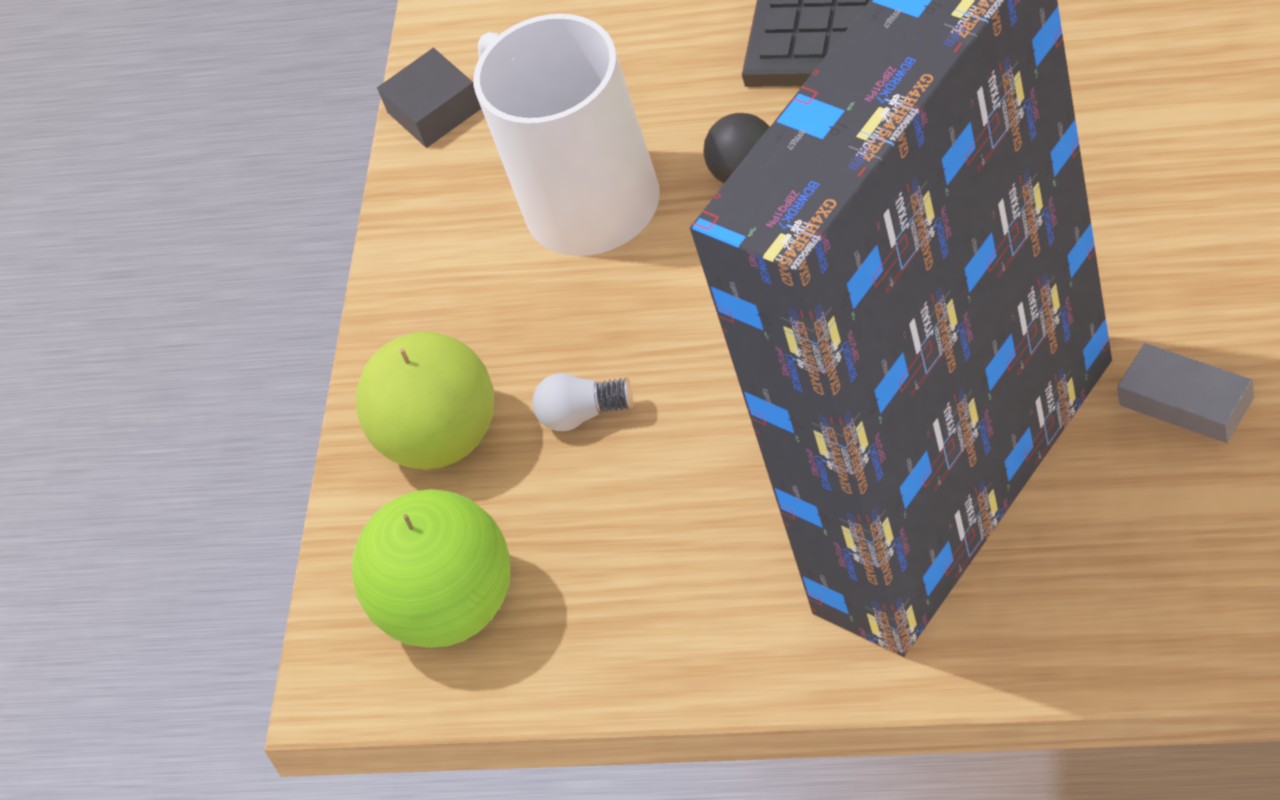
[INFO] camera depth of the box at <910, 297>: 126 centimetres
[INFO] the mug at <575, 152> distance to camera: 152 centimetres
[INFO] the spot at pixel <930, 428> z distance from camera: 133 centimetres
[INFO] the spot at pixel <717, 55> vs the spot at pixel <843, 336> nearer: The spot at pixel <843, 336>
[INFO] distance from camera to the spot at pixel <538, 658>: 144 centimetres
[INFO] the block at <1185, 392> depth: 143 centimetres
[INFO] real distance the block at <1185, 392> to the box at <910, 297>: 23 centimetres
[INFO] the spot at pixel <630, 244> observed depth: 159 centimetres
